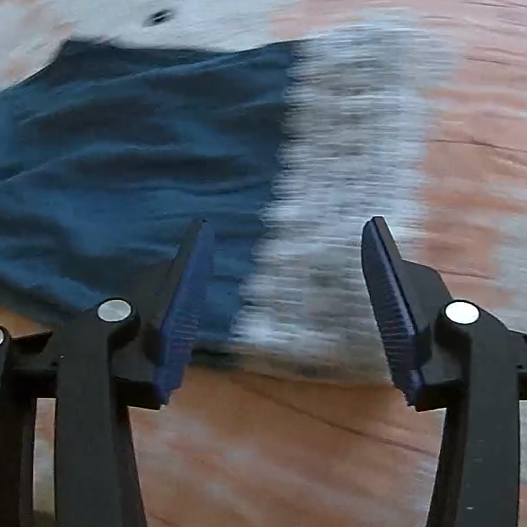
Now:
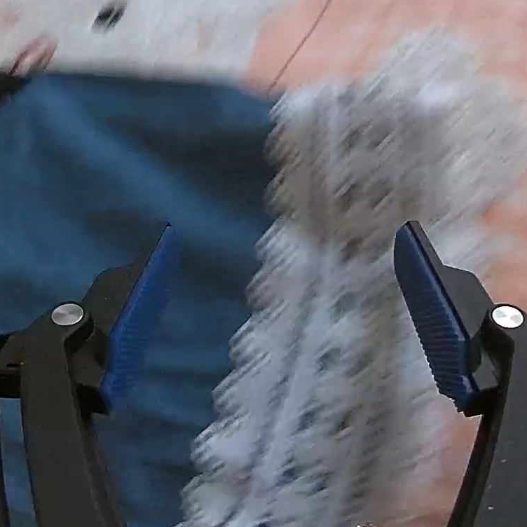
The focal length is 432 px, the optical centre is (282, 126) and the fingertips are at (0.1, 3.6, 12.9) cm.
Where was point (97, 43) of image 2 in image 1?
[152, 33]
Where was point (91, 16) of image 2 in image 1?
[141, 19]
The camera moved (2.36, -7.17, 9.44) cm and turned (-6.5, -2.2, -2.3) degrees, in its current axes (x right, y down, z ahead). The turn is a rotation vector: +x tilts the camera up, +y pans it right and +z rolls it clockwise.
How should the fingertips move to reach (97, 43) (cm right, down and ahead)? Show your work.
Match in image 1: (152, 33)
Lens distortion: too large to triangulate
Depth by eye ~ 26.8 cm
Right of the camera ~ -12.4 cm
Down from the camera ~ -5.6 cm
From the fingertips = (right, down, depth) - fingertips = (-12.4, -5.6, 26.8) - (0.1, 3.6, 12.9) = (-12.5, -9.2, 13.9) cm
Would the fingertips close on that exact spot? no
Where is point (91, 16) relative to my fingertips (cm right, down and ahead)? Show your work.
Match in image 1: (141, 19)
Lens distortion: too large to triangulate
Depth by eye ~ 29.5 cm
Right of the camera ~ -14.4 cm
Down from the camera ~ -8.3 cm
From the fingertips = (right, down, depth) - fingertips = (-14.4, -8.3, 29.5) - (0.1, 3.6, 12.9) = (-14.5, -11.9, 16.6) cm
Would the fingertips close on that exact spot? no
